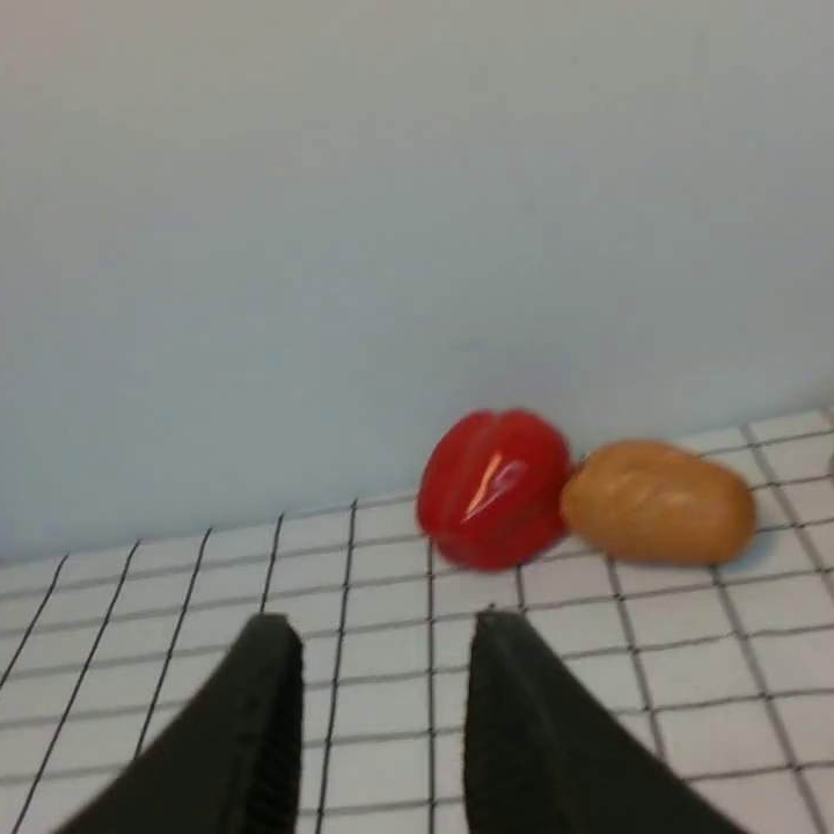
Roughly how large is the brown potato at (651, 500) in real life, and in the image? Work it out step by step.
Actual span: about 9.0 cm
Edge pixels: (563, 492), (755, 511)
Span in the image = sqrt((755 - 563)^2 + (511 - 492)^2) = 193 px
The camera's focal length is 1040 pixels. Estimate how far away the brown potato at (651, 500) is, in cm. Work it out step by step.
Distance from the camera = focal length * actual span / span in the image = 1040 * 9.0 / 193 = 48.5 cm
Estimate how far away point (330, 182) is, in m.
0.56
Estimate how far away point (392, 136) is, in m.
0.55
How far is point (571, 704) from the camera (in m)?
0.09
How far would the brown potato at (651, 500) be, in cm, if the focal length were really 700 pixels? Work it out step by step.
Distance from the camera = focal length * actual span / span in the image = 700 * 9.0 / 193 = 32.6 cm
